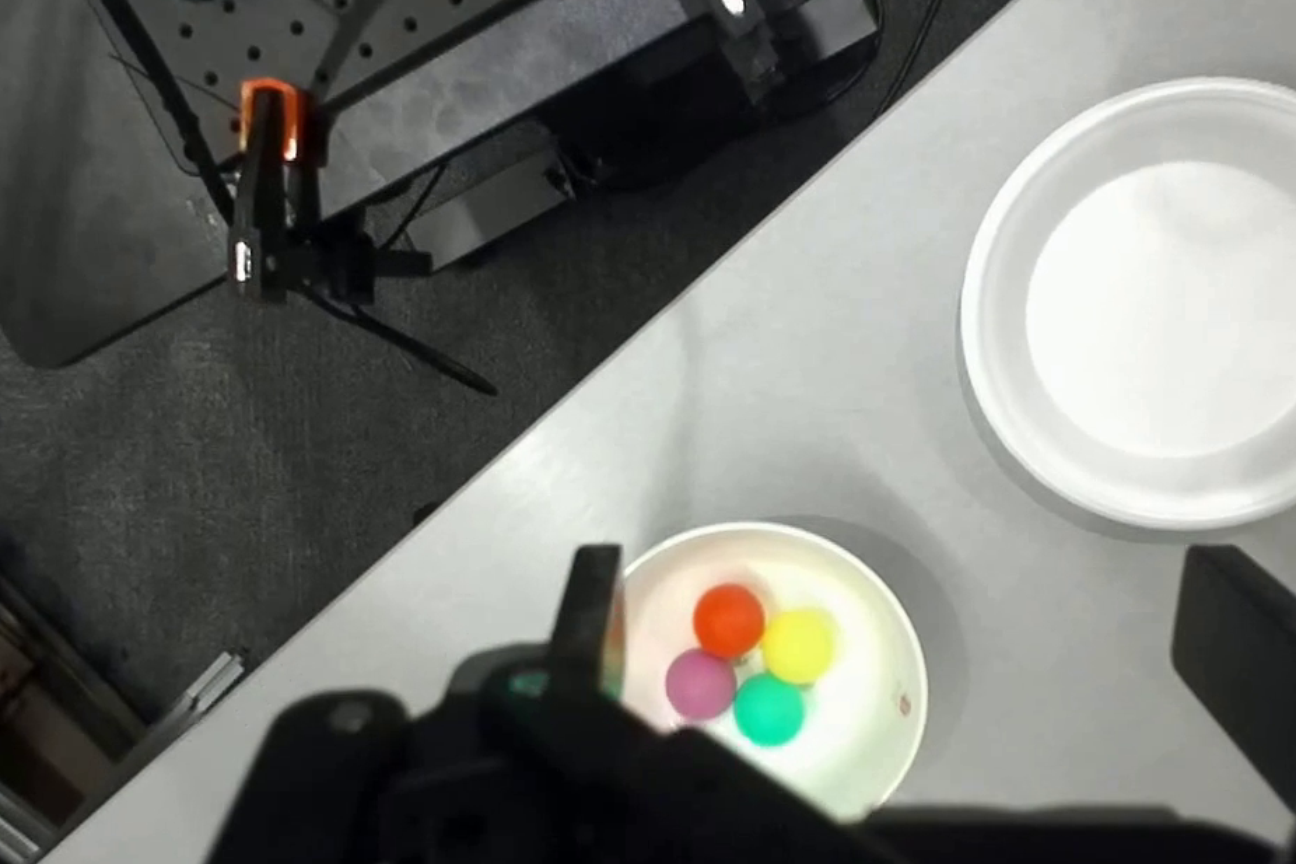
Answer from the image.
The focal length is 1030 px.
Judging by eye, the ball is 544 millimeters from the camera.
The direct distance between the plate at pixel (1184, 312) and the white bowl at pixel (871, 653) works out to 240 millimeters.
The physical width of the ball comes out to 40 millimeters.
